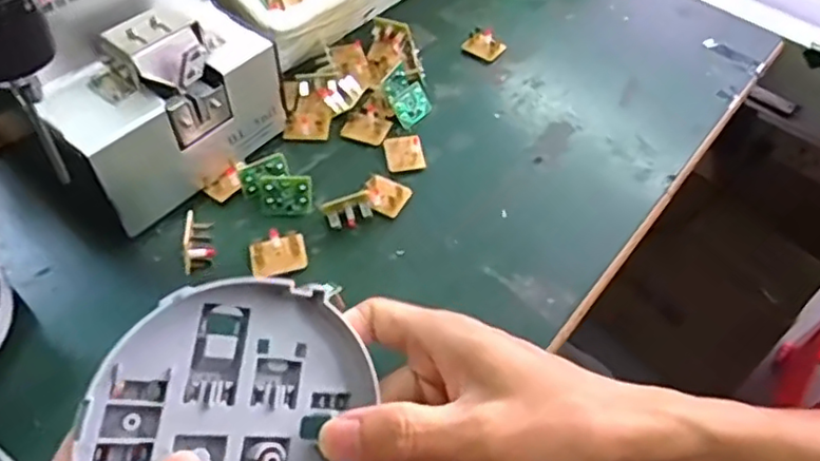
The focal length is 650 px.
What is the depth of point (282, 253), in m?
0.378
